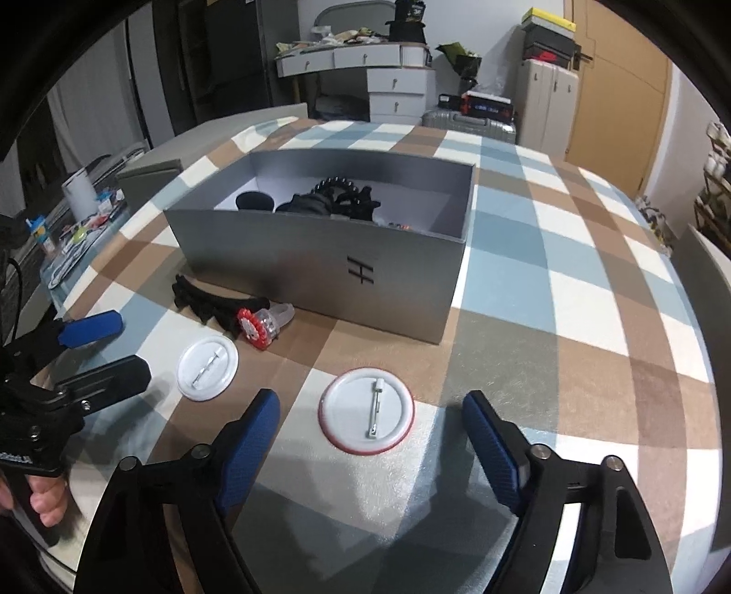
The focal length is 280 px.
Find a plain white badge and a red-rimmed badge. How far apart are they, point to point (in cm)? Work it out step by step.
Plain white badge: pixel (207, 368), depth ≈ 13.4 cm
Red-rimmed badge: pixel (368, 411), depth ≈ 12.1 cm
Gap across the image ≈ 9.0 cm
Depth gap = 13.4 − 12.1 = 1.3 cm
Straight-line distance = √(gap across the image² + depth gap²) = √(9.0² + 1.3²) = 9.1 cm
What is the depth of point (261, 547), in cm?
8.2
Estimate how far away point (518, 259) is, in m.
0.19
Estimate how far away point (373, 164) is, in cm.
17.5
